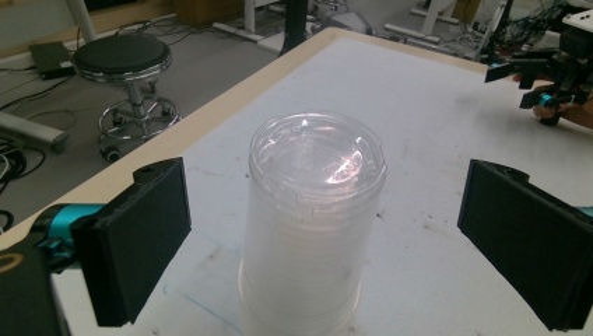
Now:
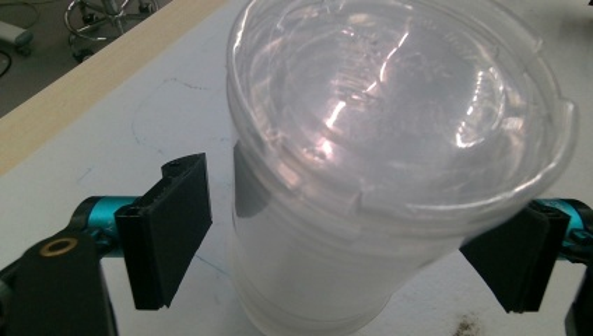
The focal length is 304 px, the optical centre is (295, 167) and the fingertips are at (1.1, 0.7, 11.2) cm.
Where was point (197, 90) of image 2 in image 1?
[214, 176]
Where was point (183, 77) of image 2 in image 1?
[204, 167]
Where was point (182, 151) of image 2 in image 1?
[200, 224]
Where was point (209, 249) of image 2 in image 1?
[216, 305]
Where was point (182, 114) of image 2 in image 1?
[201, 195]
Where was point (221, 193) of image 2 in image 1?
[231, 258]
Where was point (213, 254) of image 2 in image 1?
[220, 308]
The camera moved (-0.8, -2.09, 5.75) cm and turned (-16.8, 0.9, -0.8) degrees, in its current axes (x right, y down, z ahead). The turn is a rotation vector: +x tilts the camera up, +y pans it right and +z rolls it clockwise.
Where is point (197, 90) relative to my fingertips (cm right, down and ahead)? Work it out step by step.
Same point in image 1: (214, 176)
Lens distortion: small
Without the rotation = (214, 176) rotated by (16.8, -0.9, 0.8) degrees = (206, 84)
Parallax in x = 206 − 197 = 9 px, too small to triangulate
Estimated depth ≈ 27.9 cm
Right of the camera = (x − centre x) × depth ÷ focal length = (197 − 295) × 27.9 ÷ 304 = -9.0 cm
Down from the camera = (y − centre y) × depth ÷ focal length = (90 − 167) × 27.9 ÷ 304 = -7.1 cm
Offset = (right, down, depth) − fingertips = (-9.0, -7.1, 27.9) − (1.1, 0.7, 11.2) = (-10.1, -7.8, 16.7) cm
Between the fingers? no
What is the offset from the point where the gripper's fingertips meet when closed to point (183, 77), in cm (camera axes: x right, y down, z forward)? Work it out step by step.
Same point in image 1: (204, 167)
Lens distortion: small
Without the rotation = (204, 167) rotated by (16.8, -0.9, 0.8) degrees = (195, 74)
Parallax in x = 195 − 183 = 12 px
Pixels from centre = 195 − 295 = -100 px
Depth = (focal length × move right − pixels from centre × move ahead) ÷ parallax = (304 × (-0.8) − (-100) × 5.75) ÷ 12 = (-243.2 − (-575)) ÷ 12 = 331.8 ÷ 12 = 27.7 cm
Right of the camera = (x − centre x) × depth ÷ focal length = (183 − 295) × 27.7 ÷ 304 = -10.2 cm
Down from the camera = (y − centre y) × depth ÷ focal length = (77 − 167) × 27.7 ÷ 304 = -8.2 cm
Offset = (right, down, depth) − fingertips = (-10.2, -8.2, 27.7) − (1.1, 0.7, 11.2) = (-11.3, -8.9, 16.5) cm
Between the fingers? no
